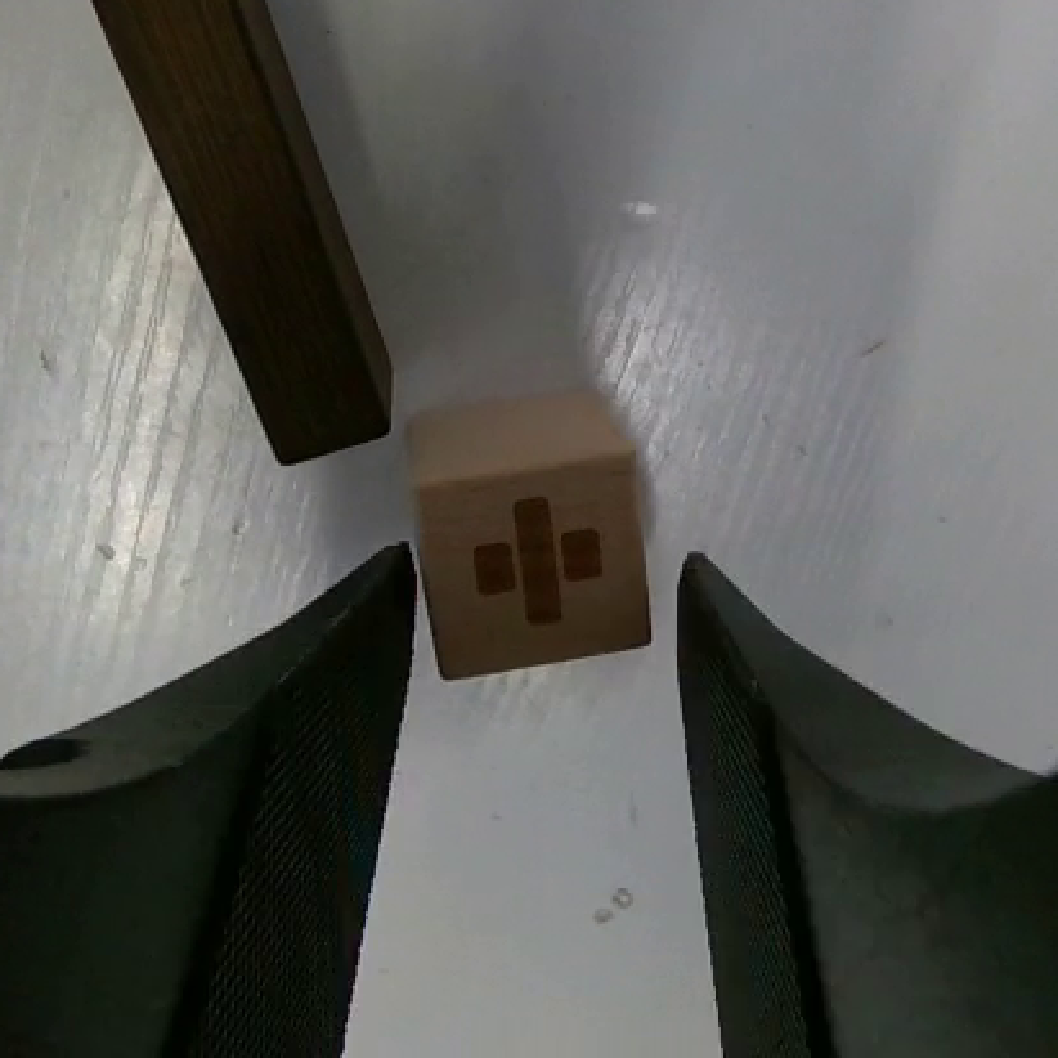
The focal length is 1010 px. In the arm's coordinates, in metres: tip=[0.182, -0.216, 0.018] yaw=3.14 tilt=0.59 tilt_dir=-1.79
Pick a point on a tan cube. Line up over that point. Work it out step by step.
Tan cube: at (523, 485)
Going straight down, the gripper lands at: (540, 566)
Gap right in the image ≈ -0.004 m
Gap up in the image ≈ 0.018 m
Image right, in the arm's axes = (cos(yaw), sin(yaw)) = (cos(3.14), sin(3.14)) = (-1.000, 0.002)
Image up, in the arm's axes = (-sin(yaw), cos(yaw)) = (-0.002, -1.000)
Move = gap right · image right + gap up · image up = -0.004 · (-1.000, 0.002) + 0.018 · (-0.002, -1.000) = (0.004, -0.018) m
Goal = tip + move = (0.182, -0.216) + (0.004, -0.018) = (0.186, -0.234) m
Length of the move = √(0.004² + (-0.018)²) = 0.018 m
Lined up already (within 0.02 m)? 0.018 < 0.02, so yes
